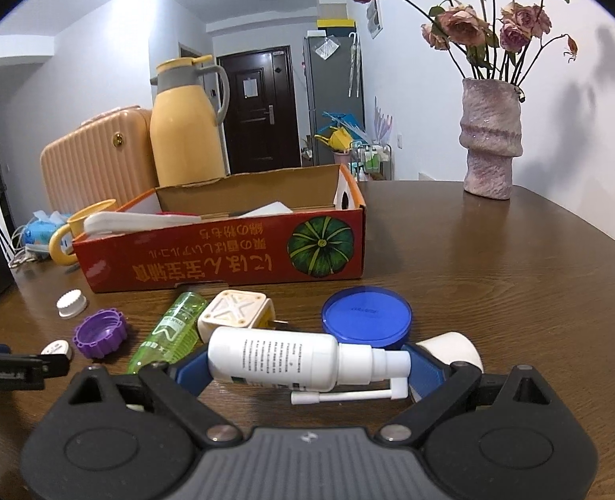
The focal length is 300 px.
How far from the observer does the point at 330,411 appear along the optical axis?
0.497 feet

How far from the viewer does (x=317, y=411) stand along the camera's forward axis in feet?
0.500

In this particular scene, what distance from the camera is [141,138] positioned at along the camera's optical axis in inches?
19.00

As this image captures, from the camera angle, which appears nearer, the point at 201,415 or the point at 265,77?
the point at 201,415

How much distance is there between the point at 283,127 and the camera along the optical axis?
14.347ft

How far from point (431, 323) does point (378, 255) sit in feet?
0.397

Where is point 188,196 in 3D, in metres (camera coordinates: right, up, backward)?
(-0.203, 0.095, -0.473)

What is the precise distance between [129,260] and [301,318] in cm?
19.1

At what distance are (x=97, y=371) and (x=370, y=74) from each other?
2789mm

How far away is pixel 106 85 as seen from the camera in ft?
6.898

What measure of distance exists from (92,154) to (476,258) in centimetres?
68.8

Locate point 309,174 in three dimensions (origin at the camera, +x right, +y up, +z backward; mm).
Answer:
(3, 119, -455)

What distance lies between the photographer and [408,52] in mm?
1325

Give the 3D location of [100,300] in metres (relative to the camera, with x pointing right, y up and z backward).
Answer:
(-0.242, -0.053, -0.280)

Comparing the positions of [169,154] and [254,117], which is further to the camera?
[254,117]

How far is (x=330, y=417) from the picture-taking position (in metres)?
0.148

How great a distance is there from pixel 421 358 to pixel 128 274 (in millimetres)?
297

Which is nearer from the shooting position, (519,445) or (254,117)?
(519,445)

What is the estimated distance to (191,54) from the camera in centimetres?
310.9

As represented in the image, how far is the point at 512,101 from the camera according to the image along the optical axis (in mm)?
402

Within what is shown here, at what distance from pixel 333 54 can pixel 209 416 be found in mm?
3208

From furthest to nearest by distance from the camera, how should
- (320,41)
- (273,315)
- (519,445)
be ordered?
1. (320,41)
2. (273,315)
3. (519,445)

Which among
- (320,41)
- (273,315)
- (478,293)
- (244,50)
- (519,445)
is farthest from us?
(244,50)
